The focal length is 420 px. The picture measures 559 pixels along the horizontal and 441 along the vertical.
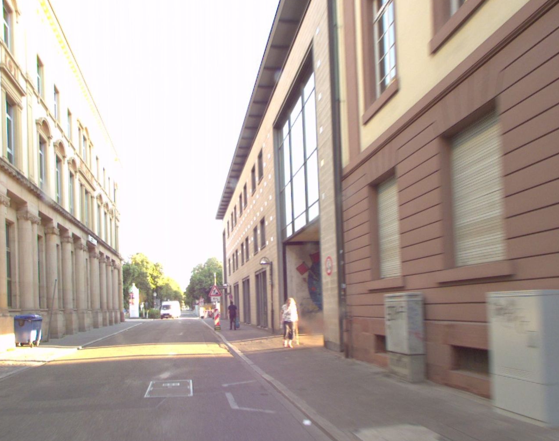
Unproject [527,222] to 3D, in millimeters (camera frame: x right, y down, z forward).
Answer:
(2958, 87, 5812)

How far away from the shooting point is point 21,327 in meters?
15.4

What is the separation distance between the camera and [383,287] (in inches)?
368

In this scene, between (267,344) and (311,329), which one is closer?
(267,344)

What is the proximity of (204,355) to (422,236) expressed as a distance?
7765 millimetres

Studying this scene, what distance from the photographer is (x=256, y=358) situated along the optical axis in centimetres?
1177

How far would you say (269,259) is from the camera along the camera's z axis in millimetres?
21490

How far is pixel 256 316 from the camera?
25.4 m

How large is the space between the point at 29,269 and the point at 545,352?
1901 centimetres

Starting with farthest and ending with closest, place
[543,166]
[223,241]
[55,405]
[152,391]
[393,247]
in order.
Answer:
[223,241]
[393,247]
[152,391]
[55,405]
[543,166]

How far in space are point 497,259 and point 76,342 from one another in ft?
59.6

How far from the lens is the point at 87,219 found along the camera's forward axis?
3113cm

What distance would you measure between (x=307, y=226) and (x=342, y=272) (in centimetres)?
497

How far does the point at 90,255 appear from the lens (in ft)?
103

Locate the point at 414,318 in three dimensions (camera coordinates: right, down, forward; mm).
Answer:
(2304, 1724, 7670)

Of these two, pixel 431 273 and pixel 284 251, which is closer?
pixel 431 273

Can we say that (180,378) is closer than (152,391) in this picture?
No

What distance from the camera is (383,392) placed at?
22.0 ft

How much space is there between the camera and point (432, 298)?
7.60m

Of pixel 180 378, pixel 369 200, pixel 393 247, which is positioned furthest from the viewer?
pixel 369 200

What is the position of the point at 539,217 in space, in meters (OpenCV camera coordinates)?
(2.98, 0.03, 5.61)

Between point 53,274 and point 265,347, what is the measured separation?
1352cm

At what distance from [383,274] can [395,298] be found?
1.84m
